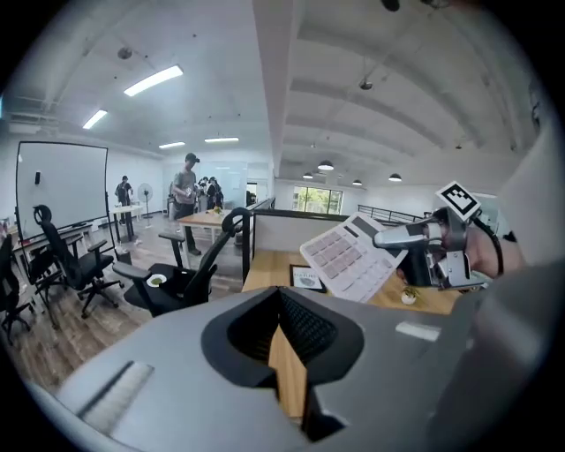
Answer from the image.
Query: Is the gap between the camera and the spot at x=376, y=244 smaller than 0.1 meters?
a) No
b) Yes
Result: a) No
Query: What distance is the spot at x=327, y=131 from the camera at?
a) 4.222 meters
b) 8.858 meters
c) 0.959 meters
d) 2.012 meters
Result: a) 4.222 meters
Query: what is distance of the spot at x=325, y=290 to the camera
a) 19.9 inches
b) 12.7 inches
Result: a) 19.9 inches
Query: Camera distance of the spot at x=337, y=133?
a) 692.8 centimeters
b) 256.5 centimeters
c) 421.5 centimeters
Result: c) 421.5 centimeters
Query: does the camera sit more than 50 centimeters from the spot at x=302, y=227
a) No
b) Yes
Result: b) Yes
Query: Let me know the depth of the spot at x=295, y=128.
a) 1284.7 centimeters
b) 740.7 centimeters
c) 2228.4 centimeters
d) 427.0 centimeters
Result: d) 427.0 centimeters
